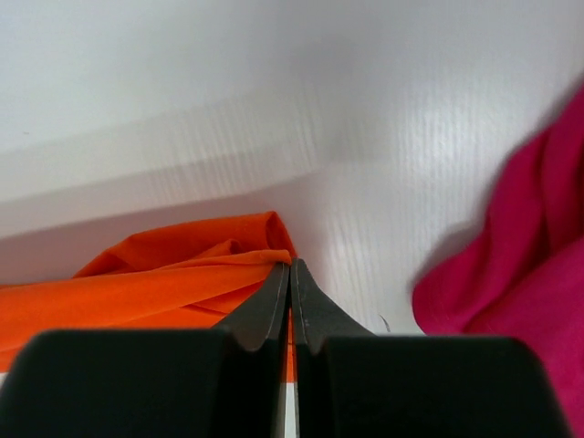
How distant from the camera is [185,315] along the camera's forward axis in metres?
0.187

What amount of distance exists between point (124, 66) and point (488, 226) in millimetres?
209

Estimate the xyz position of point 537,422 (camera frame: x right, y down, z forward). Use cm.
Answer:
(2.0, 1.6, 2.9)

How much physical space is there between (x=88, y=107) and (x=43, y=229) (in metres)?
0.102

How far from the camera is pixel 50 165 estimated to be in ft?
0.740

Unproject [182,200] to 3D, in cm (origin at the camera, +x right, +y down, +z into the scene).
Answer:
(-6.7, -1.4, 21.6)

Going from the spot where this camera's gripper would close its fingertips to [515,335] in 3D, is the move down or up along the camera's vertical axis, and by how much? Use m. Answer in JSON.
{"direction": "down", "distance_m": 0.036}

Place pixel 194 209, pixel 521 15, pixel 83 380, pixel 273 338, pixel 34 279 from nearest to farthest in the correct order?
pixel 83 380 < pixel 273 338 < pixel 521 15 < pixel 194 209 < pixel 34 279

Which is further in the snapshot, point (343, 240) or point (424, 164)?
point (343, 240)

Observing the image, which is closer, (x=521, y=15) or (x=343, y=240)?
(x=521, y=15)

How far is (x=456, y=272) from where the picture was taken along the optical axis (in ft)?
0.603

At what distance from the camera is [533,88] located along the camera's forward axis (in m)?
0.158

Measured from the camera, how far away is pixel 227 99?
18.7 centimetres

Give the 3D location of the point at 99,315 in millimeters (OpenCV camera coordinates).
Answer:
(-101, 48, 184)

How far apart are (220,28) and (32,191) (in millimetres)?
170

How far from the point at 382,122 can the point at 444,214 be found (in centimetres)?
5.9

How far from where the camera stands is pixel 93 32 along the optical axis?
0.187 meters

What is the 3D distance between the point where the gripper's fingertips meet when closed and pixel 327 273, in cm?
7.3

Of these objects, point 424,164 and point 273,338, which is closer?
point 273,338

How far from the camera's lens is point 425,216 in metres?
0.191

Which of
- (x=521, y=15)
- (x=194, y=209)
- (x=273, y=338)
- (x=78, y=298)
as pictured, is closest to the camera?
(x=273, y=338)

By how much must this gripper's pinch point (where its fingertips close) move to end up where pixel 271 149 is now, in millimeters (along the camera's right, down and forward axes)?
(-10, -58, 44)

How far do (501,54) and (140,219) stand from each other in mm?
215

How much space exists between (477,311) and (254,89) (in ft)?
0.532

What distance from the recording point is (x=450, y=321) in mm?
192

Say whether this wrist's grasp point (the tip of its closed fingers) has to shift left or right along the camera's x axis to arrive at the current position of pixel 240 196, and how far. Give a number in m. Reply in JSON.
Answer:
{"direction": "left", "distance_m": 0.029}

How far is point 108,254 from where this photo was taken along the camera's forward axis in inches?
8.63
